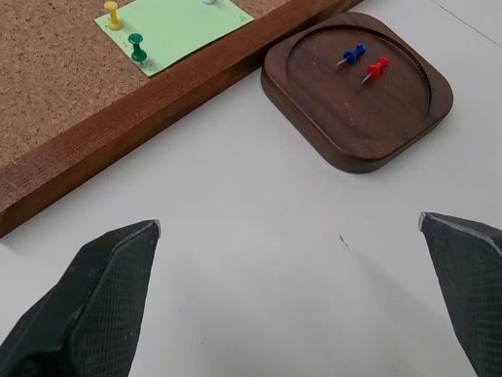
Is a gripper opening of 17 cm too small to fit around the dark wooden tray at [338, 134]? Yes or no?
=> No
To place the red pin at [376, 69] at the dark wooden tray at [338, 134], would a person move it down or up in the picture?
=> down
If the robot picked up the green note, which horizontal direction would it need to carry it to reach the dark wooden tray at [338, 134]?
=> right
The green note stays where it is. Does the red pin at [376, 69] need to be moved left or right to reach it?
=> left
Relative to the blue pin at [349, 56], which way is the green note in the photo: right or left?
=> left
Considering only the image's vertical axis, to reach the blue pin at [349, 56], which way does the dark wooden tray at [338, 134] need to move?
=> up
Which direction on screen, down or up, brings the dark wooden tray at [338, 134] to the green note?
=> up
